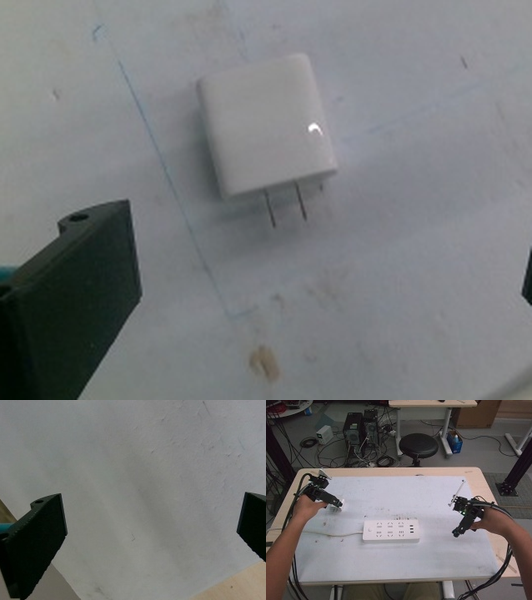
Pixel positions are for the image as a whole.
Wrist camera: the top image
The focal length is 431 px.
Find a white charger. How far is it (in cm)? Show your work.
Position in the image: (266, 125)
Endpoints: (213, 157), (326, 130)
Size in the image = √((326 - 213)² + (157 - 130)²) = 116 px
Physical size ≈ 4.4 cm
Distance from the camera = focal length · physical size / size in the image = 431 · 4.4 / 116 = 16.3 cm
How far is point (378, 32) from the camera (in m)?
0.20
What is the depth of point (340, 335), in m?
0.19
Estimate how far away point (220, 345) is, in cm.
18.5
